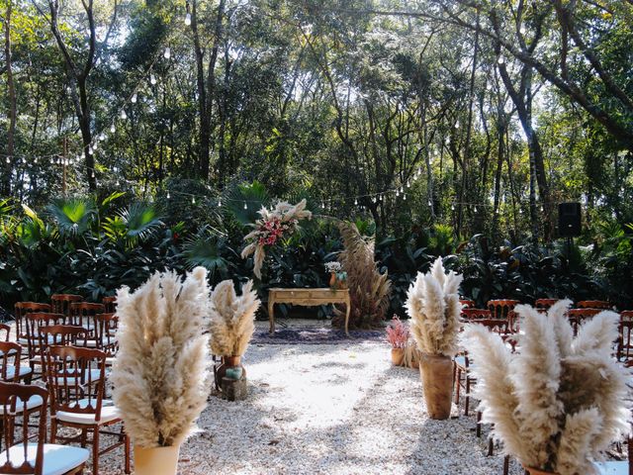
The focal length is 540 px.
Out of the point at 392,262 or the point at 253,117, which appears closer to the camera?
the point at 392,262

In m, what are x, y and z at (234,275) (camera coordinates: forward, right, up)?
(11.14, -1.67, -0.78)

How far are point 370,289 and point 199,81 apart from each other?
9.50 m

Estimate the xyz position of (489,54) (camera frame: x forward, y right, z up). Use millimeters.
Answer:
(15992, 5071, 5361)

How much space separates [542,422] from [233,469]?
7.90ft

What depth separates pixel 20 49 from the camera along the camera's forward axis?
55.2 ft

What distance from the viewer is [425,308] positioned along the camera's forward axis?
434 centimetres

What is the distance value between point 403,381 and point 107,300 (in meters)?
3.50

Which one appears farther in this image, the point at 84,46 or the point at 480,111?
the point at 480,111

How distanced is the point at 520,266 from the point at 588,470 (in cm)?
1087

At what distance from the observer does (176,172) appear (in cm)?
1914

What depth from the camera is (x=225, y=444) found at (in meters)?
4.05

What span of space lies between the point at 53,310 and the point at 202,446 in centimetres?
382

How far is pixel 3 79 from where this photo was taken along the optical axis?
1972cm

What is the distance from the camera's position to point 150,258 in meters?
11.6

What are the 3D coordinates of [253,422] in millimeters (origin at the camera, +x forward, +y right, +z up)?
(4570, -527, -1549)

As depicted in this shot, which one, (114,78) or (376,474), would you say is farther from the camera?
(114,78)

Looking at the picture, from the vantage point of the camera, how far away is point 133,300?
2.47 metres

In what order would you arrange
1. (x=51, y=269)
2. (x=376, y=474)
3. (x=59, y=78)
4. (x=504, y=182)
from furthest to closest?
(x=504, y=182) → (x=59, y=78) → (x=51, y=269) → (x=376, y=474)

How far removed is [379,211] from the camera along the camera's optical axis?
21891mm

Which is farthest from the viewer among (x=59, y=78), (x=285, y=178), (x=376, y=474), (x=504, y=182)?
(x=504, y=182)

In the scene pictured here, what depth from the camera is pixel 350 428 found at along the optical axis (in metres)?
4.41

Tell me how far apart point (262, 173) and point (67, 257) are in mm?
6077
